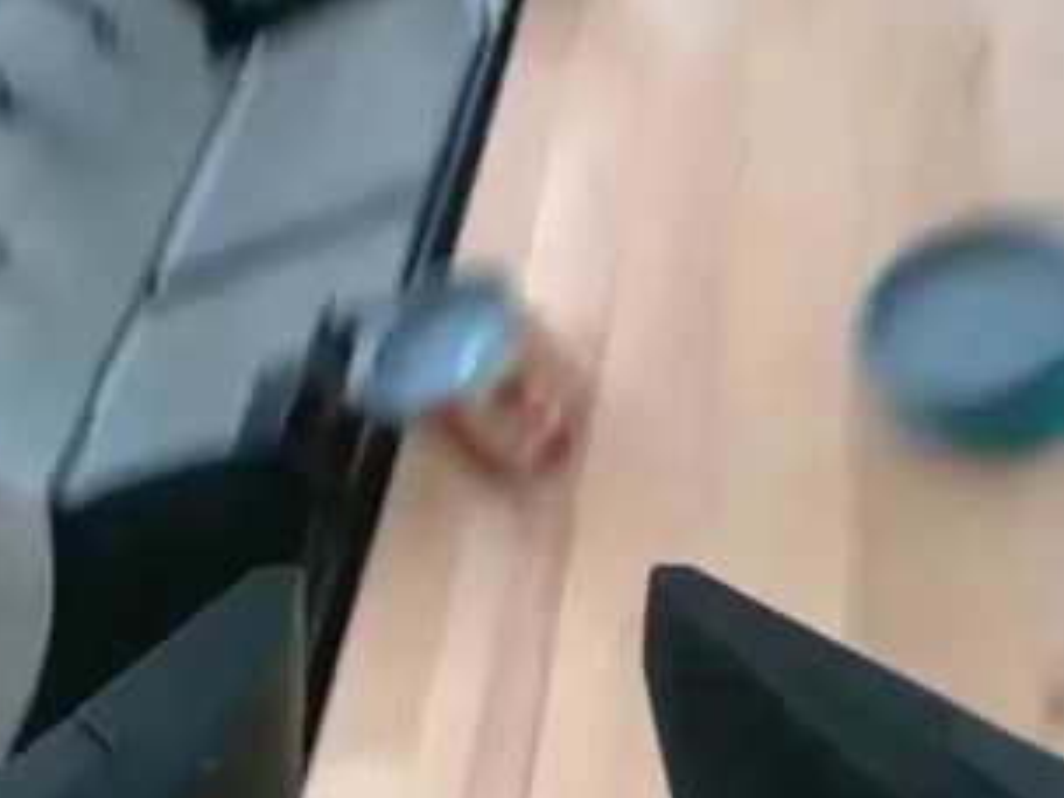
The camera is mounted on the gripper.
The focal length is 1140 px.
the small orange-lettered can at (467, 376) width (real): 0.06 meters
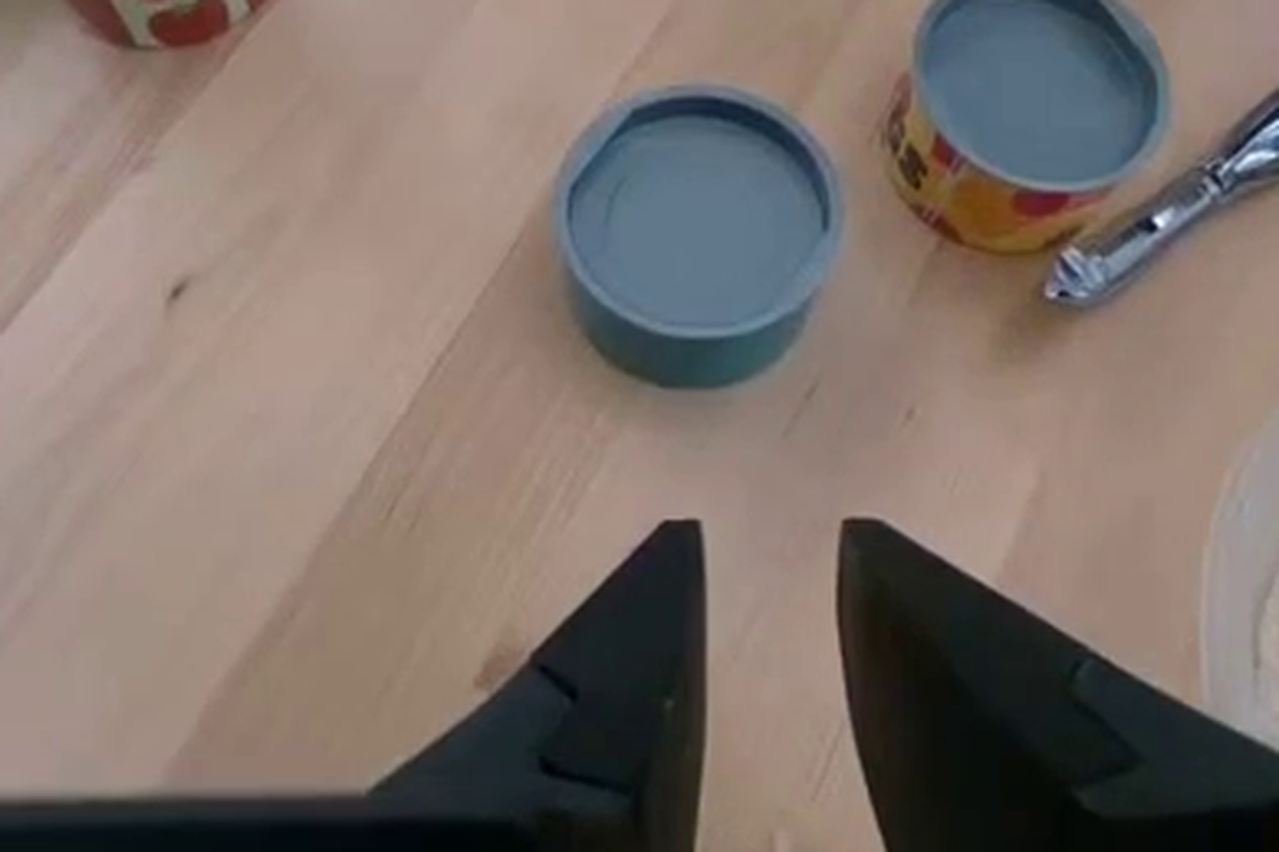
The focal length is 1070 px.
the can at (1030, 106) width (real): 0.07 meters
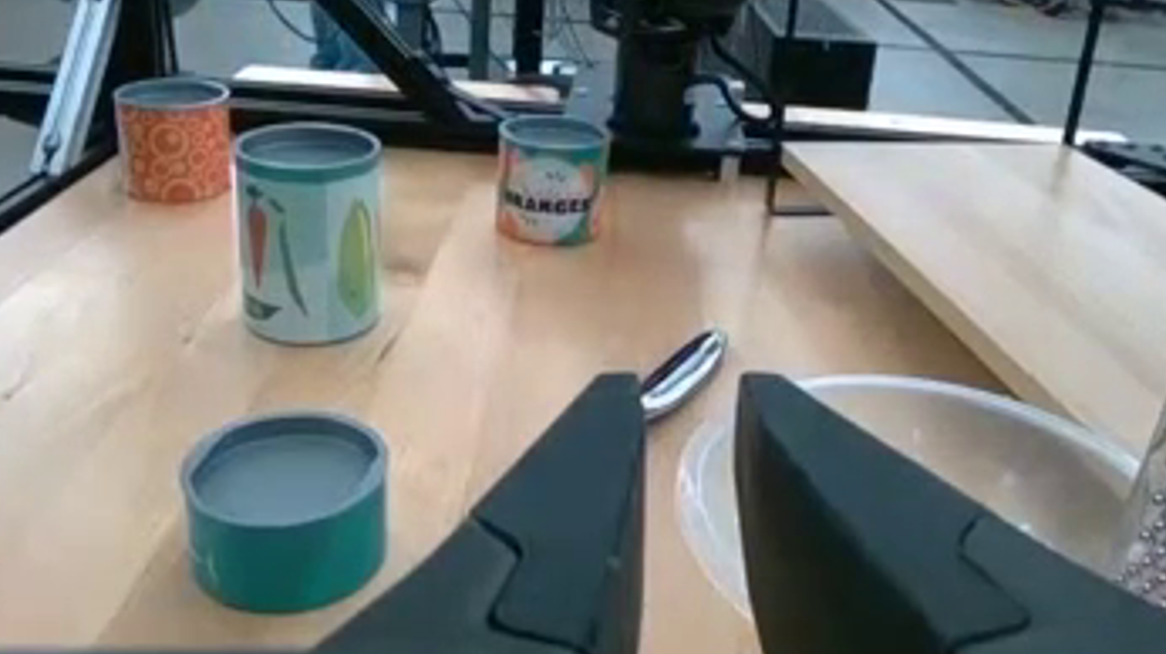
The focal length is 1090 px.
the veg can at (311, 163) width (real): 0.06 meters
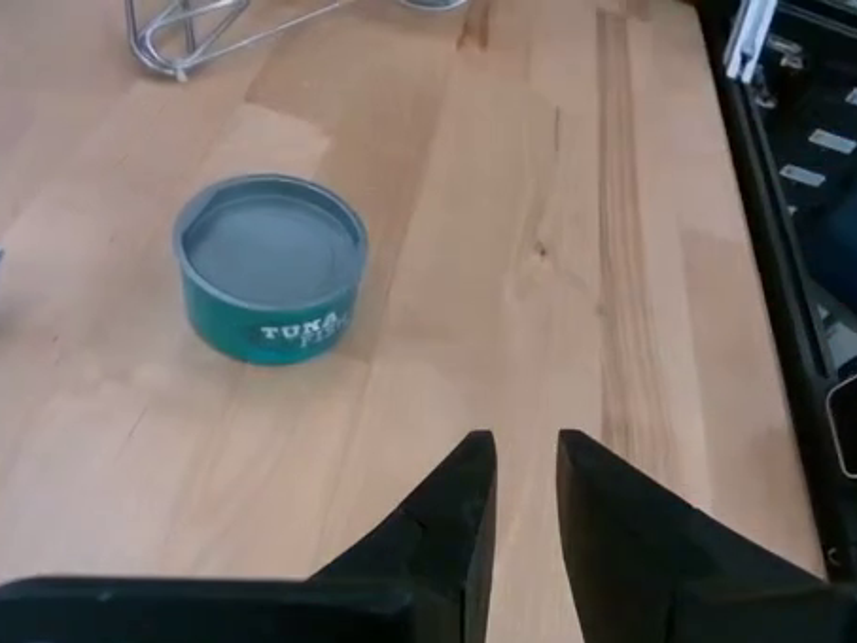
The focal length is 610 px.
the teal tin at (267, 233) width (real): 0.06 meters
